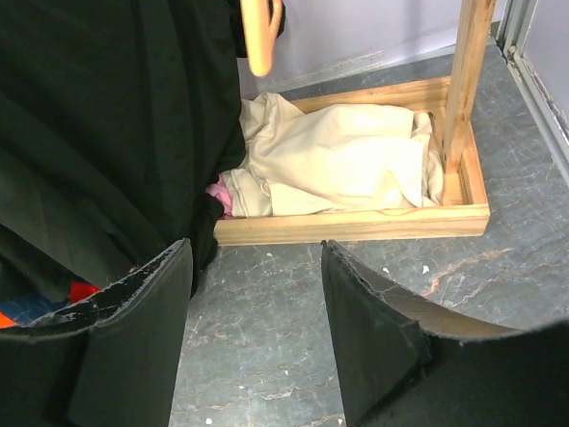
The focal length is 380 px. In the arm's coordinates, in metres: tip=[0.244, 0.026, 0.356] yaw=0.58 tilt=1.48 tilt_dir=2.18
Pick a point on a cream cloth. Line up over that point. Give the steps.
Cream cloth: pixel (344, 157)
Where the gripper would land: (355, 386)
Gap right in the picture ≈ 0.031 m (measured in the arm's xy plane; from this camera angle, the point appears left of the landing spot)
Gap up in the picture ≈ 0.262 m
Picture right, in the arm's axes = (cos(yaw), sin(yaw)) = (cos(0.58), sin(0.58)) = (0.836, 0.548)
Picture up, in the arm's axes = (-sin(yaw), cos(yaw)) = (-0.548, 0.836)
Move = gap right * picture right + gap up * picture up = 0.031 * (0.836, 0.548) + 0.262 * (-0.548, 0.836) = (-0.118, 0.236) m
New position = tip + move = (0.244, 0.026) + (-0.118, 0.236) = (0.126, 0.262) m
Length of the move = sqrt((-0.118)^2 + 0.236^2) = 0.264 m
Lined up before moving (within 0.02 m)? 0.264 >= 0.02, so no
